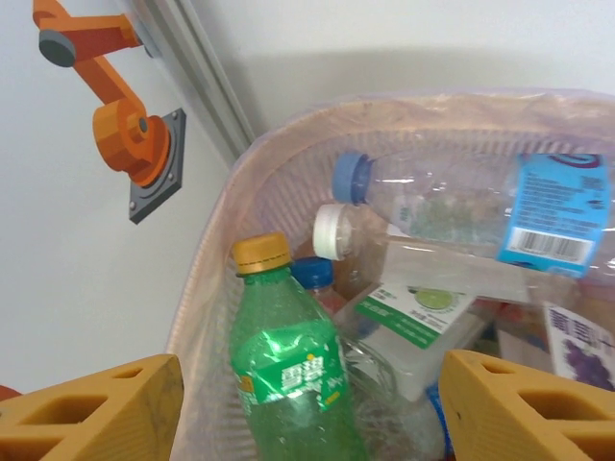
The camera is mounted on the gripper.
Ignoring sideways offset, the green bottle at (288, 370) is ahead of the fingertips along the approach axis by 7.0 cm.
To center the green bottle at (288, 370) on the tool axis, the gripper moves 1.0 cm left and 7.1 cm down.
